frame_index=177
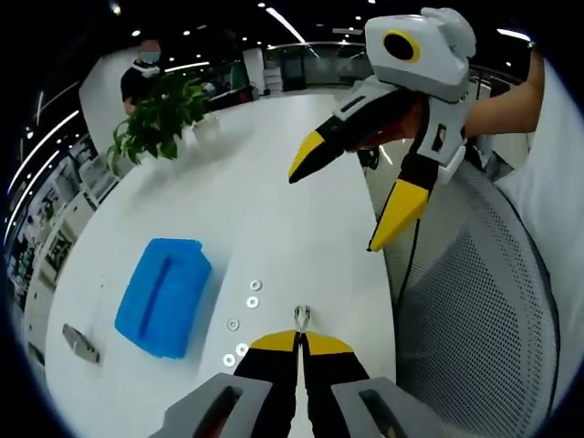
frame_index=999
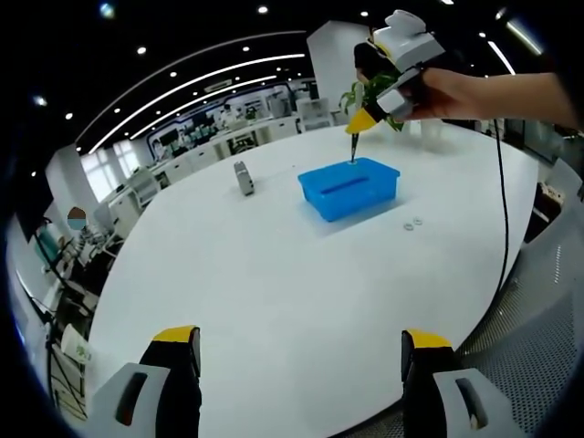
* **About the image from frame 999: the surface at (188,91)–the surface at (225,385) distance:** 6.09 metres
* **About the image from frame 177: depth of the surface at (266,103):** 1.09 metres
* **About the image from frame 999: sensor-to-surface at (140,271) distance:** 0.33 metres
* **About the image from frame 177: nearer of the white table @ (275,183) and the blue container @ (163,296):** the blue container
